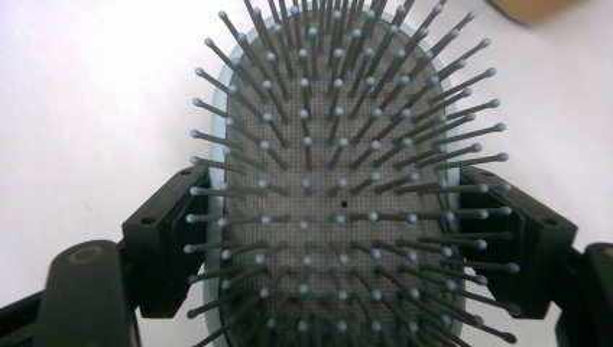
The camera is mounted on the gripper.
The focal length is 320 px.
- What's the camera's distance to the spot at column 336, row 240?
- 77 millimeters.
- Which sits in front relative to the camera, the spot at column 269, row 289 or the spot at column 151, row 191?
- The spot at column 269, row 289.
- I need the actual distance from the spot at column 359, row 96 to the spot at column 353, row 206, not the on-screen one.
- 29 millimeters.
- What's the distance to the spot at column 223, row 146 from the camera position?
- 82 millimeters.
- Compute the depth of the spot at column 343, row 242 in camera coordinates.
- 77 millimeters.
- Tell me the distance from the viewpoint to the spot at column 359, row 96.
- 83 millimeters.
- Estimate the distance that separates the spot at column 336, row 240 and the spot at column 269, row 289.
- 19 millimeters.
- Along the viewing direction, how far away is the spot at column 353, row 206?
- 79 millimeters.
